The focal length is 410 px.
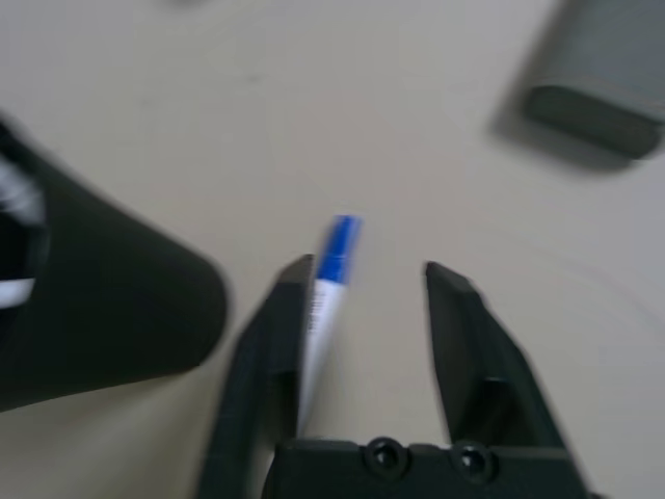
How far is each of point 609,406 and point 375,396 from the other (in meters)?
0.09

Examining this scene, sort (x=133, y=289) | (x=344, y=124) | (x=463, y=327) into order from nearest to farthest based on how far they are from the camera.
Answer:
(x=463, y=327) → (x=133, y=289) → (x=344, y=124)

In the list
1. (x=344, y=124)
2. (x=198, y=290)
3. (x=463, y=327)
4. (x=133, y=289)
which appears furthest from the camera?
(x=344, y=124)

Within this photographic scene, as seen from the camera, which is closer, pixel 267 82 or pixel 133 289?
pixel 133 289

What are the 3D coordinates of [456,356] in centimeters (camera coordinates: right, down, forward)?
(2.8, 2.3, 9.2)

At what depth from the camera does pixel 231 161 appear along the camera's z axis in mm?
220

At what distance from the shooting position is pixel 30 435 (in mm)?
209

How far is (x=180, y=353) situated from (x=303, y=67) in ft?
0.53

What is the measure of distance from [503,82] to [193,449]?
8.97 inches

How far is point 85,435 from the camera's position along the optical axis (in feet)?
0.67

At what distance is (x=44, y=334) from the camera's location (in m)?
0.10

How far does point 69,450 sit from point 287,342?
0.19 metres

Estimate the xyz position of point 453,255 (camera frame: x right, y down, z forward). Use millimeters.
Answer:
(55, 1, 186)

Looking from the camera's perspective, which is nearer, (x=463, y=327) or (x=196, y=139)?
(x=463, y=327)

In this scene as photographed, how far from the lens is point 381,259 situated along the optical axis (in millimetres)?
192

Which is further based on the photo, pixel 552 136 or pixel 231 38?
pixel 231 38

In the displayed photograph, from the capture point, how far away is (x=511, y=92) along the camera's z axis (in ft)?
0.64

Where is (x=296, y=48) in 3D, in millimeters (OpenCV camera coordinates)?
(-19, -113, 227)

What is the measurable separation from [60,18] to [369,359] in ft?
0.96

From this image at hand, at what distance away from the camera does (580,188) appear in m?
0.18

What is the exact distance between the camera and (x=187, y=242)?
21.5cm

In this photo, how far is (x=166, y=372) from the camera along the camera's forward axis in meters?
0.18

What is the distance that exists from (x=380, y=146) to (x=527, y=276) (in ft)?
0.30
